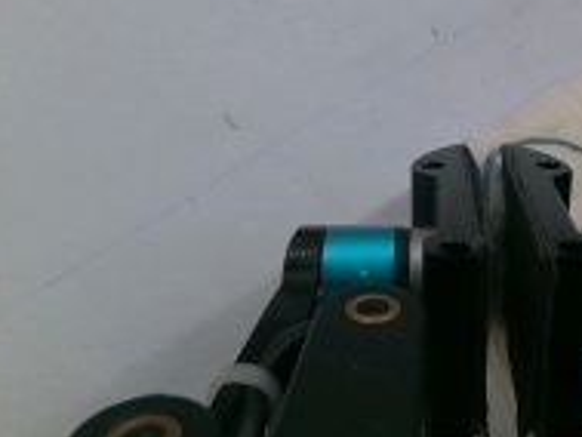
The z-distance from the camera to pixel <497, 183> is 10.5 centimeters.
The distance from the camera to pixel <358, 327> is 6.9 centimeters.
Of pixel <170, 281> and pixel <478, 250>, the one nearer the lens is pixel <478, 250>.
distance from pixel <497, 183> to pixel <143, 13> is roughly 12.0 centimeters
Pixel <170, 281> and pixel <358, 327> are 8.5 centimeters apart.
